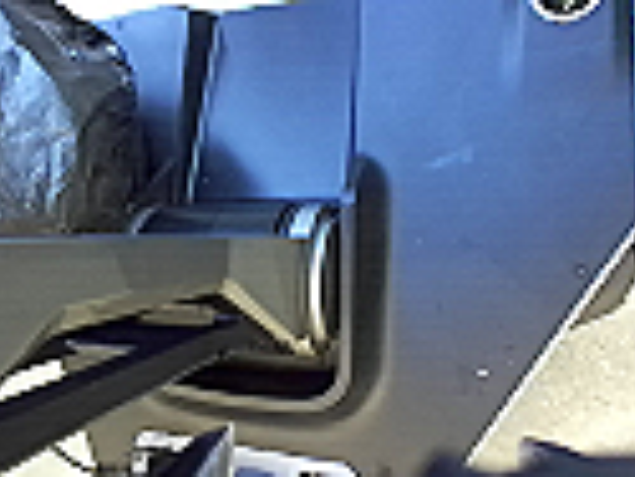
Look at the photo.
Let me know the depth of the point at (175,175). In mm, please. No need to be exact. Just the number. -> 476
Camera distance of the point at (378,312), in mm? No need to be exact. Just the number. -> 383
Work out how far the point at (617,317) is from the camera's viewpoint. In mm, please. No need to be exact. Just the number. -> 604
